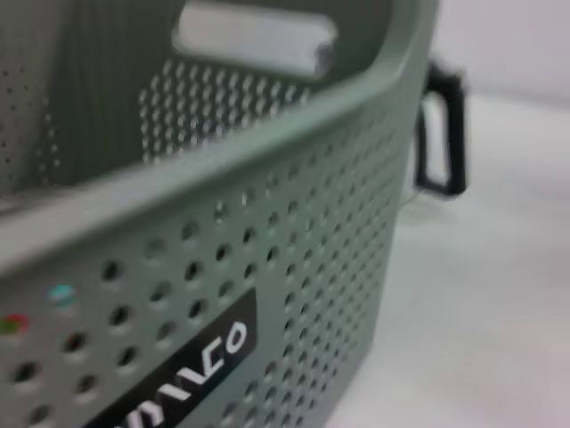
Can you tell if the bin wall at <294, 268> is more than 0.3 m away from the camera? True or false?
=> false
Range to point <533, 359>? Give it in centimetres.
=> 30.0 cm
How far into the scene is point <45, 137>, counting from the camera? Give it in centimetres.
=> 35.1 cm
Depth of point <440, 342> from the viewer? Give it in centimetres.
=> 30.9 cm
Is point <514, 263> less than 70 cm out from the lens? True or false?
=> true
